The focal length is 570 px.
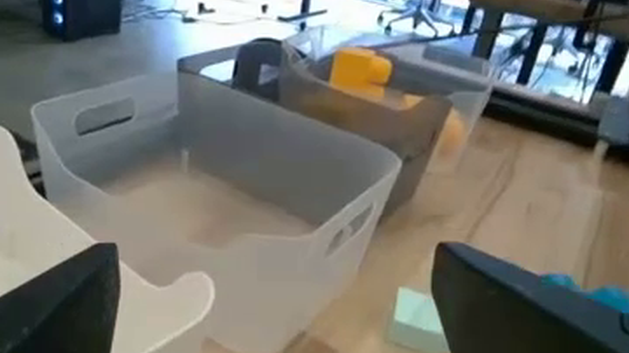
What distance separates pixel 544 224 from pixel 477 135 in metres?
0.183

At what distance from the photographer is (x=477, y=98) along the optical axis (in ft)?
1.799

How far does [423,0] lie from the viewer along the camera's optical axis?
4.369 meters

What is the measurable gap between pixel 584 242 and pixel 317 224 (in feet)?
0.717

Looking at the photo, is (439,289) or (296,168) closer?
(439,289)

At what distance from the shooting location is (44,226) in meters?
0.286

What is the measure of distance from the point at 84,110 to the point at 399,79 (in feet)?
1.363

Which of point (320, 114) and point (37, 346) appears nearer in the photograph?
point (37, 346)

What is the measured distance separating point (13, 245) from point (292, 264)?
176mm

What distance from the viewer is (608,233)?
1.646 ft

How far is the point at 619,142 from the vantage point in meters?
0.657

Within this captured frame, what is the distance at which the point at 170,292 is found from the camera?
0.758 ft

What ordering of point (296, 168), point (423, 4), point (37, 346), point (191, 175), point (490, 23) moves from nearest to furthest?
point (37, 346) → point (296, 168) → point (191, 175) → point (490, 23) → point (423, 4)

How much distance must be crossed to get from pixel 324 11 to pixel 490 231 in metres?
4.540

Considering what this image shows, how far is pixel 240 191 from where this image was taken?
0.441 m

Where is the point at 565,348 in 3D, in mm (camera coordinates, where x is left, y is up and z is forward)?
(-32, -22, 77)

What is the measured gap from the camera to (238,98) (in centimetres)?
40.3

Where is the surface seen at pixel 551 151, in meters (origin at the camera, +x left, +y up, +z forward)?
(-0.254, 0.028, 0.655)

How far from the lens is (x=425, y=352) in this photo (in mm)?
326

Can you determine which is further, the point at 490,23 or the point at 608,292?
the point at 490,23

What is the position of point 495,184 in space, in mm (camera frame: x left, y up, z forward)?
(-163, -7, 548)

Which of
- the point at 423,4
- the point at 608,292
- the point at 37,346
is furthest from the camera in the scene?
the point at 423,4

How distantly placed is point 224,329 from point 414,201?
9.71 inches
